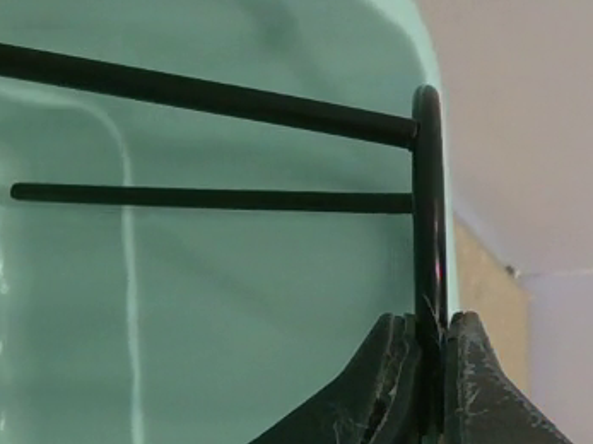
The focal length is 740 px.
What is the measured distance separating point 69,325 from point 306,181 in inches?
3.77

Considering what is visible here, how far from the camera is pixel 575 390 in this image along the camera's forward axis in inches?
35.57

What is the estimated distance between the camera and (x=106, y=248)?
0.808ft

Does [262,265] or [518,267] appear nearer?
[262,265]

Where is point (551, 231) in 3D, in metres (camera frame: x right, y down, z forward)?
(0.289, 0.011, 0.804)

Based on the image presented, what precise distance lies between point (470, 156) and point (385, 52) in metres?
0.481

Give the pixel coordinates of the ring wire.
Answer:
(428, 190)

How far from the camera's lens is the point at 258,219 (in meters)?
0.214

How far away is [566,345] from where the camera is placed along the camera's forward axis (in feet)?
3.048

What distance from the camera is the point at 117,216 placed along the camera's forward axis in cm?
24.5

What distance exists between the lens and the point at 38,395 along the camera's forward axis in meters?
0.254

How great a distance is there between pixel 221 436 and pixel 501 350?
0.658m

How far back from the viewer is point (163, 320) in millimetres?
236

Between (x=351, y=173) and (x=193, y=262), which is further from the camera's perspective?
(x=193, y=262)

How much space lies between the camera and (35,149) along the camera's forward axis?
252 millimetres

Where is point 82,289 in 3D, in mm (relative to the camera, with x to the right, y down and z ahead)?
(-64, 21, 250)

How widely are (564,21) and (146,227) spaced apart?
316 mm

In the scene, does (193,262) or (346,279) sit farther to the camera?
(193,262)
